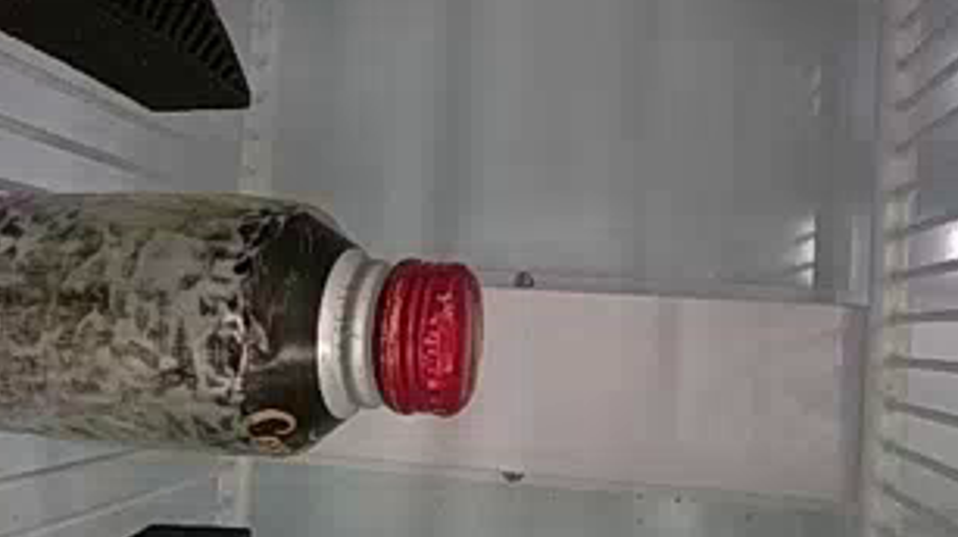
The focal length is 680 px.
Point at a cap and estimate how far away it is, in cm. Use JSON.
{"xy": [429, 307], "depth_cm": 15.4}
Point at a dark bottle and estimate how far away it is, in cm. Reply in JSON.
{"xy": [185, 323], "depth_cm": 14.3}
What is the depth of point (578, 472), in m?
0.307
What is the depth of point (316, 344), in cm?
14.9
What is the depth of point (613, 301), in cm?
30.4
